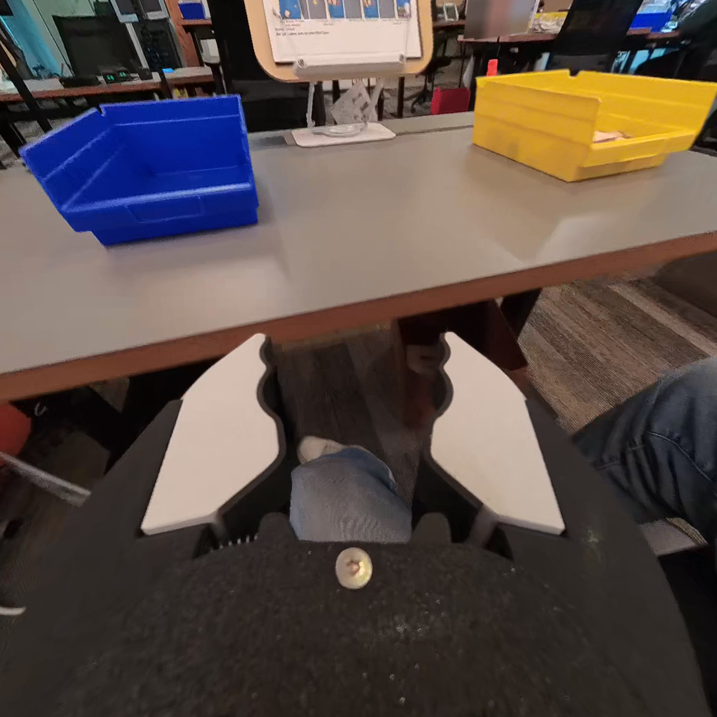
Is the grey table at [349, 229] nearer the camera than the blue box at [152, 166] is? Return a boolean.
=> True
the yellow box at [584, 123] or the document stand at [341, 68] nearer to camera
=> The yellow box.
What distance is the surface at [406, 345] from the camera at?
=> About 117.6 centimetres.
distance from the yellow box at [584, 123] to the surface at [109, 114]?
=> About 70.2 centimetres.
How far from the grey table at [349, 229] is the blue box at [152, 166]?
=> About 41.8 centimetres.
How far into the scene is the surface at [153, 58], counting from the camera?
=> About 150.3 centimetres.
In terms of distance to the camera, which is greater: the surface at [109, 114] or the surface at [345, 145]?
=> The surface at [345, 145].
